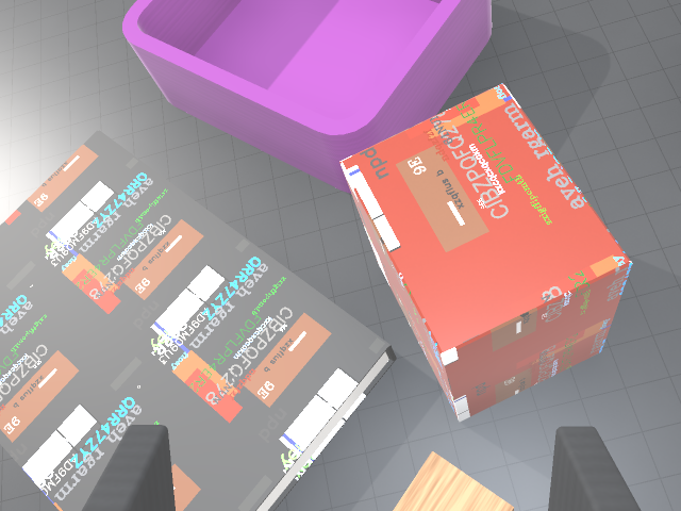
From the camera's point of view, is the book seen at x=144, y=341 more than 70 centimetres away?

no

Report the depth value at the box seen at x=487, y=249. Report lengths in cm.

22.8 centimetres

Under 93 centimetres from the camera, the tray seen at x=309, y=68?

yes

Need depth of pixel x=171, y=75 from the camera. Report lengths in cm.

35.7 centimetres

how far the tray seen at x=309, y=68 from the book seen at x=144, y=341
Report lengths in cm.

16.6 centimetres

